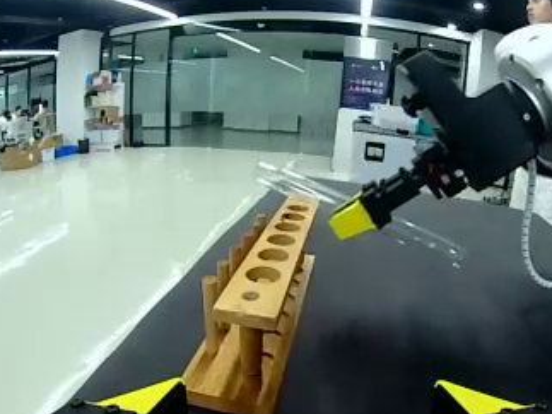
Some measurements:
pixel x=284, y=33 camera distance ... 5.76 meters
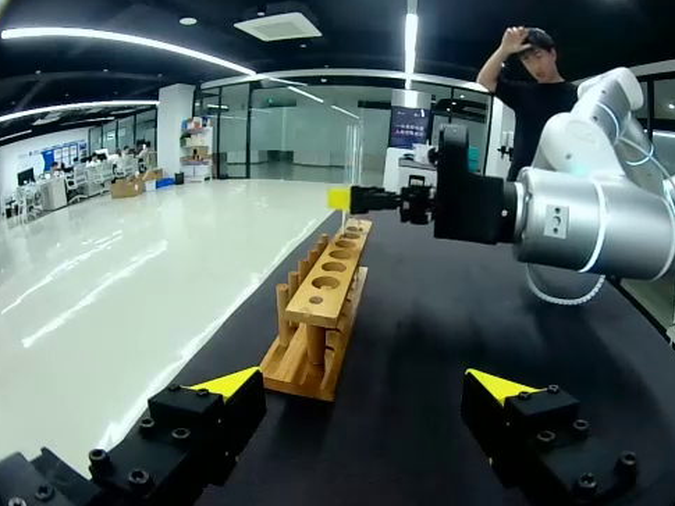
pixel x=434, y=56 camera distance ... 3.87 meters
